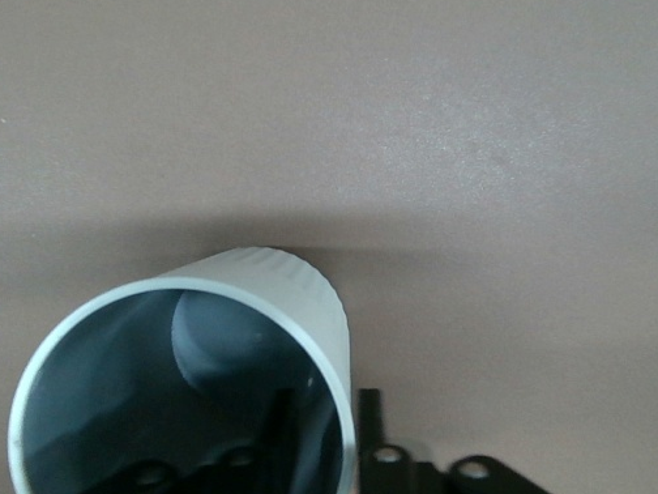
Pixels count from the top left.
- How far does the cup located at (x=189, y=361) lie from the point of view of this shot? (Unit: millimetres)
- ~223 millimetres
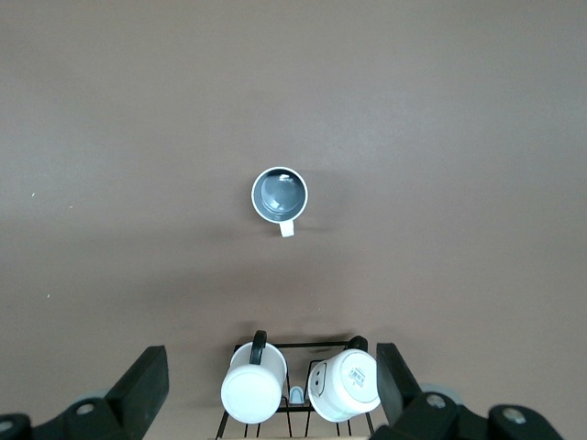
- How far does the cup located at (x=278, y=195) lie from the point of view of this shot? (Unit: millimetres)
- ~605 millimetres
